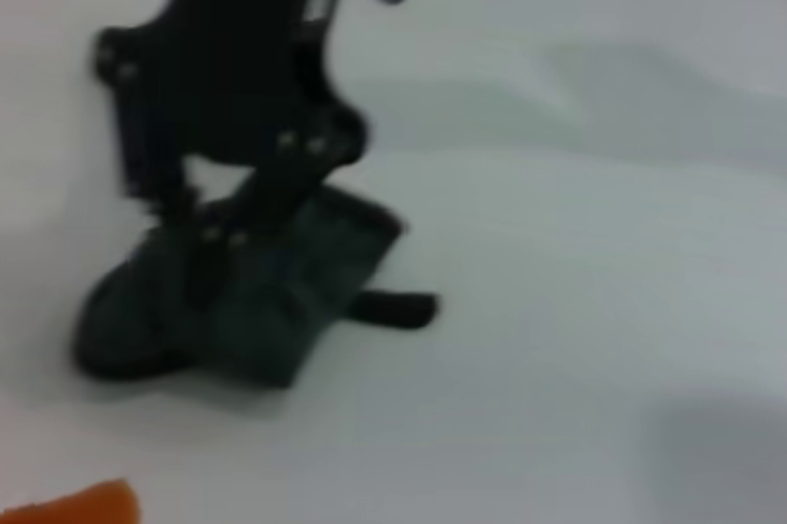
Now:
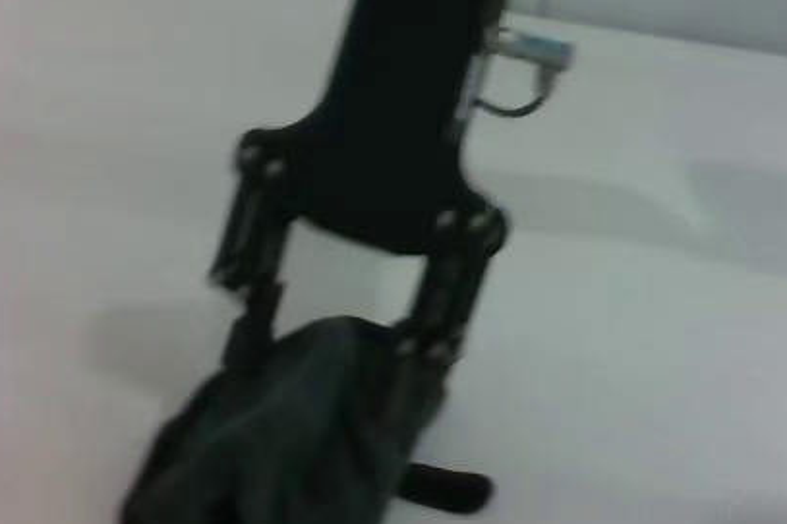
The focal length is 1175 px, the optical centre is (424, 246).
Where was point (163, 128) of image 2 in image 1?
[79, 3]
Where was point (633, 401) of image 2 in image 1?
[576, 288]
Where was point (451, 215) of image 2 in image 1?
moved
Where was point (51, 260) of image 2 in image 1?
out of view
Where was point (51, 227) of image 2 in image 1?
out of view
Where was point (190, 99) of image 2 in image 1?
out of view
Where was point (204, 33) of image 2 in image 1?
out of view
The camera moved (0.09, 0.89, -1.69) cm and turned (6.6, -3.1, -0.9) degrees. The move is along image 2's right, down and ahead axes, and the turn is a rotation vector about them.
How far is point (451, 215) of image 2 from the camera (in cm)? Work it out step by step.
Same point in image 1: it moved, so can't triangulate
Depth ≈ 36.8 cm
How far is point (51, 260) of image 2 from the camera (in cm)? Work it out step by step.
Same point in image 1: out of view, so can't triangulate
Depth ≈ 51.7 cm
